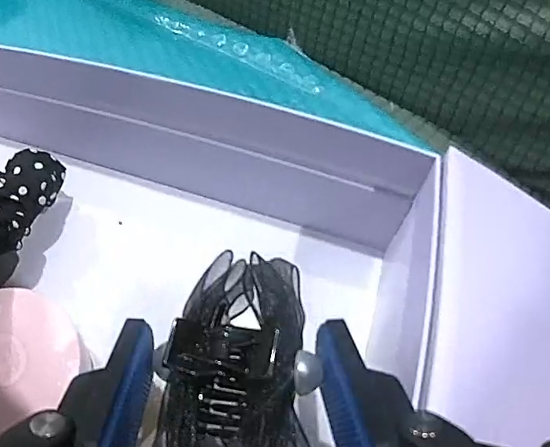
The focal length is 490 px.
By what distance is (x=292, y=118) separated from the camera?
15.2 centimetres

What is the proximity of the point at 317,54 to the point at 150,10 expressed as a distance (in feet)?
0.357

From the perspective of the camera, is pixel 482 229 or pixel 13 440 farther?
pixel 482 229

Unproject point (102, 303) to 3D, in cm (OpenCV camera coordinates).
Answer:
(-6.1, 2.9, 16.4)

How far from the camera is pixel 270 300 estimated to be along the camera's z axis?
0.116 meters

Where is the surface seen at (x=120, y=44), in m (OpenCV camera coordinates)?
(-0.087, -0.102, 0.254)

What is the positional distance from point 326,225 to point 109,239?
3.27 inches

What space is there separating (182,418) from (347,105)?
0.582 ft

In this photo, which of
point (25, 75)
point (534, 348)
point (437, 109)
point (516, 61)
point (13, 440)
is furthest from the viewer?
point (437, 109)

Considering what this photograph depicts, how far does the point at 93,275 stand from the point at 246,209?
0.212 ft

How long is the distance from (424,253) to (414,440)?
0.070 meters

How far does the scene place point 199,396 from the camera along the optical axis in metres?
0.101

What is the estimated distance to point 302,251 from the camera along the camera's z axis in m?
0.186

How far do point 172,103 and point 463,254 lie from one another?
10.4 centimetres

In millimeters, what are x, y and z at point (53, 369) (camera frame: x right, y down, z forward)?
(-64, 44, 127)

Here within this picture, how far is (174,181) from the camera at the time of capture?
0.188m

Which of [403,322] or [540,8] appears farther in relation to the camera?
[540,8]

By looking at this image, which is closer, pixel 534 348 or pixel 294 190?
pixel 534 348

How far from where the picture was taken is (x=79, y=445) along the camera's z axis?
0.070m

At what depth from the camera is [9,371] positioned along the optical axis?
124 millimetres

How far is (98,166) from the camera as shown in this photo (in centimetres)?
19.4

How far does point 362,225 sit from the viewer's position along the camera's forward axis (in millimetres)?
180

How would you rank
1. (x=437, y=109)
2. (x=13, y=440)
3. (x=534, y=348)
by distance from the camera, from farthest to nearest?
(x=437, y=109), (x=534, y=348), (x=13, y=440)
